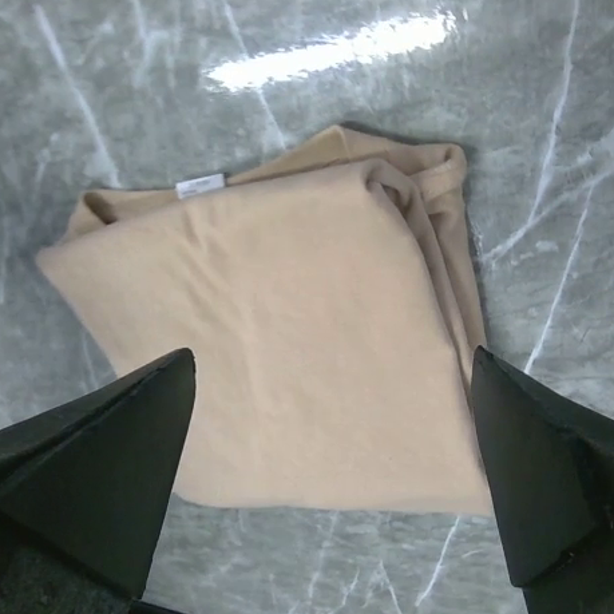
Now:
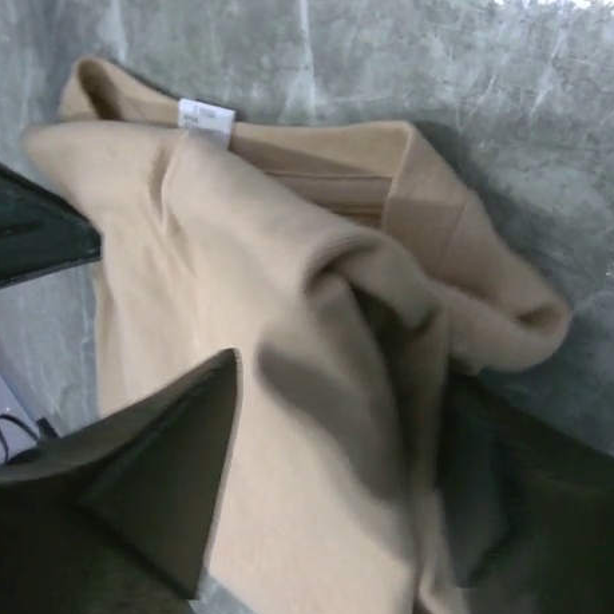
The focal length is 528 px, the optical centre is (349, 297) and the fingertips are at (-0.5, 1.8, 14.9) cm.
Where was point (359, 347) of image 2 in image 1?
[395, 213]
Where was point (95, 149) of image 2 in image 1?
[127, 236]
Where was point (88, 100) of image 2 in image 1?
[96, 217]
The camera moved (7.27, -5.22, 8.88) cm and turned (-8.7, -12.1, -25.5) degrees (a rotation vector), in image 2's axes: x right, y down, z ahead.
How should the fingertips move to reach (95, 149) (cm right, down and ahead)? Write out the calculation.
In image 1: (127, 236)
Lens distortion: small
Without the rotation = (127, 236) rotated by (8.7, 12.1, 25.5) degrees = (303, 95)
Shift in x = 303 - 95 = 208 px
Pixels from centre = 303 - 349 = -46 px
Depth = (focal length · move right - pixels from centre · move ahead) / shift = (528 · 7.27 - (-46) · 8.88) / 208 = (3838.56 - (-408.48)) / 208 = 4247.04 / 208 = 20.4 cm
Right of the camera = (x - centre x) · depth / focal length = (95 - 349) · 20.4 / 528 = -9.8 cm
Down from the camera = (y - centre y) · depth / focal length = (149 - 297) · 20.4 / 528 = -5.7 cm
Offset = (right, down, depth) - fingertips = (-9.8, -5.7, 20.4) - (-0.5, 1.8, 14.9) = (-9.3, -7.5, 5.5) cm
Between the fingers? no
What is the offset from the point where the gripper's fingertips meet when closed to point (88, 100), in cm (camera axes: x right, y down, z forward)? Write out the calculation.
In image 1: (96, 217)
Lens distortion: small
Without the rotation = (96, 217) rotated by (8.7, 12.1, 25.5) degrees = (284, 66)
Shift in x = 284 - 88 = 196 px
Pixels from centre = 284 - 349 = -65 px
Depth = (focal length · move right - pixels from centre · move ahead) / shift = (528 · 7.27 - (-65) · 8.88) / 196 = (3838.56 - (-577.2)) / 196 = 4415.76 / 196 = 22.5 cm
Right of the camera = (x - centre x) · depth / focal length = (88 - 349) · 22.5 / 528 = -11.1 cm
Down from the camera = (y - centre y) · depth / focal length = (100 - 297) · 22.5 / 528 = -8.4 cm
Offset = (right, down, depth) - fingertips = (-11.1, -8.4, 22.5) - (-0.5, 1.8, 14.9) = (-10.6, -10.2, 7.6) cm
Between the fingers? no
